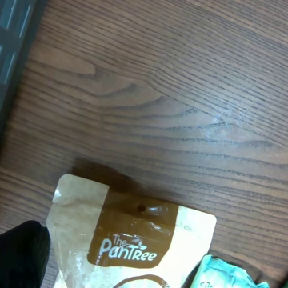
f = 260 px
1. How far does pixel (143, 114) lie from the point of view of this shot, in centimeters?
Depth: 25.1 centimeters.
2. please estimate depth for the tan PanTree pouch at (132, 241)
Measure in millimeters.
Around 228 millimeters.
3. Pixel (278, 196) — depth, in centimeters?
Looks like 25.4 centimeters.
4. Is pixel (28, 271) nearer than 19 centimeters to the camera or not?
Yes
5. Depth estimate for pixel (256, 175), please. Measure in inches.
9.9 inches from the camera.
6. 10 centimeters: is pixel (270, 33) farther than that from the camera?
Yes
